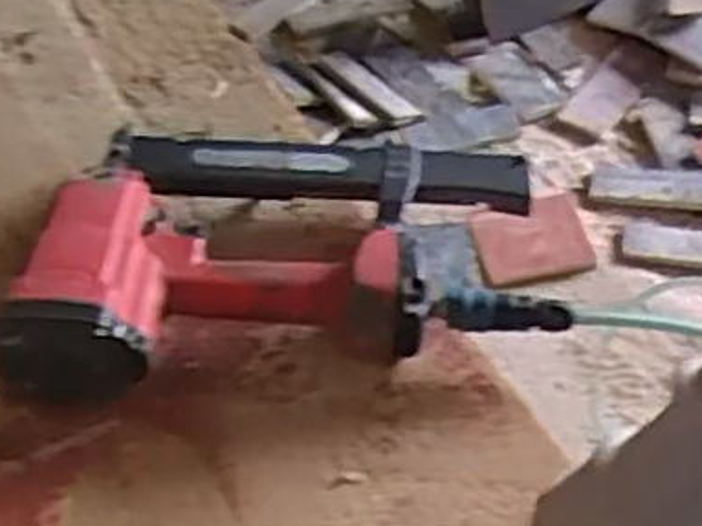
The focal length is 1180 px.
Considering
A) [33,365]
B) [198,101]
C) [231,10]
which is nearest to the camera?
[33,365]

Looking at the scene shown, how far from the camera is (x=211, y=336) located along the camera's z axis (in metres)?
0.75

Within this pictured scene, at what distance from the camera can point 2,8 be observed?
0.97 m

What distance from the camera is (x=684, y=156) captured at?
73.11 inches

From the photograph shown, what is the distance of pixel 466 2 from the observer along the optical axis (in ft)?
7.37

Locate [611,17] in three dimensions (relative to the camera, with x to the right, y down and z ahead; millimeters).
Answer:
(454, -429, 2081)

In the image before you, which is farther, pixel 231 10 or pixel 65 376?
pixel 231 10

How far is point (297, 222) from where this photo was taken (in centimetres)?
82.6

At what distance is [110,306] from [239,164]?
16.5 centimetres

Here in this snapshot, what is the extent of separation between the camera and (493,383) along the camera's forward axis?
73.7 cm

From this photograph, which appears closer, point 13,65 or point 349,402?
point 349,402

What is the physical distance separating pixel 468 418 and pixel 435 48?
1.49 meters

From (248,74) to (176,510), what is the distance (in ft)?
1.29

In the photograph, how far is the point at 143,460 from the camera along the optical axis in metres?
0.70

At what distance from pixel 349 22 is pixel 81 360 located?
150.8cm

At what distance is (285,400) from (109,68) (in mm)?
365

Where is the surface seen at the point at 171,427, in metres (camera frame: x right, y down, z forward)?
(-0.110, 0.101, 0.717)

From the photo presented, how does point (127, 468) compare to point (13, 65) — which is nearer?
point (127, 468)

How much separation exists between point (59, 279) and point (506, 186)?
31.1 cm

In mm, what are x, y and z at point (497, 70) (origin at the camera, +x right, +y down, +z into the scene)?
(252, -331, 2041)

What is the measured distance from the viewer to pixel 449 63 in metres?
2.03

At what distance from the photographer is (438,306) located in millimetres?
726

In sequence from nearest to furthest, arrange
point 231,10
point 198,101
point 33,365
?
point 33,365 < point 198,101 < point 231,10
